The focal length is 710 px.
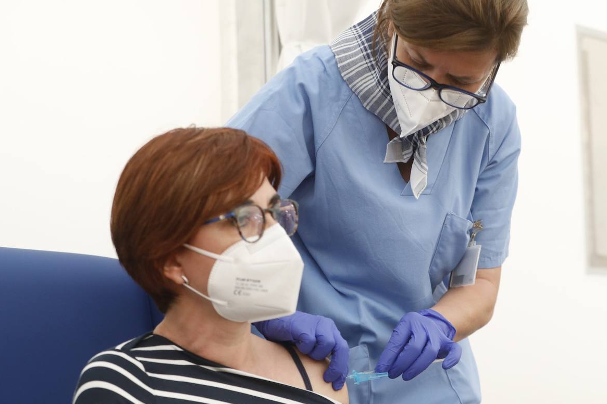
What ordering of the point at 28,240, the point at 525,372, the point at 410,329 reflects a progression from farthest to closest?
the point at 525,372 > the point at 28,240 > the point at 410,329

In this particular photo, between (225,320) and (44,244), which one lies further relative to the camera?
(44,244)

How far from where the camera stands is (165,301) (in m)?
1.20

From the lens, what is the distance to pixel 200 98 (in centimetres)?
288

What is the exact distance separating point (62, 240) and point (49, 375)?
50.5 inches

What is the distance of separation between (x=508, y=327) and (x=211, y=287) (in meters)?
2.27

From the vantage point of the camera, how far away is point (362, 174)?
4.62 feet

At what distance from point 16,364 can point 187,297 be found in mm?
369

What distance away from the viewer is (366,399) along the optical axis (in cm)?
138

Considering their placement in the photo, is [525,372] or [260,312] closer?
[260,312]

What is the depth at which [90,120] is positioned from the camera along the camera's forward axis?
8.56 ft

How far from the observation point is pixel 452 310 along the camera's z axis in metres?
1.45

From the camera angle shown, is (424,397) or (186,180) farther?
(424,397)

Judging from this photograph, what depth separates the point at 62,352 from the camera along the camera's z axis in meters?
1.35

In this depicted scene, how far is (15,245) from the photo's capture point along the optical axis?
8.10 feet

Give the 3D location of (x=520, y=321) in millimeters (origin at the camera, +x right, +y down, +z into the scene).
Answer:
(957, 526, 3112)

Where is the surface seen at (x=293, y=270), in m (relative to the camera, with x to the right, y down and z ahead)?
(-0.02, 0.11, 1.13)

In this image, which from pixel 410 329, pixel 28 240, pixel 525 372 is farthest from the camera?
pixel 525 372

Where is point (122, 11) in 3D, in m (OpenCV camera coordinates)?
(-0.69, -0.72, 2.72)

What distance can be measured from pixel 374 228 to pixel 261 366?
349 mm

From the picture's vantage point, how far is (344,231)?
140 centimetres

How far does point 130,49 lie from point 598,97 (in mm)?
2253

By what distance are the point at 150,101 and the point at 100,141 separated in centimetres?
26
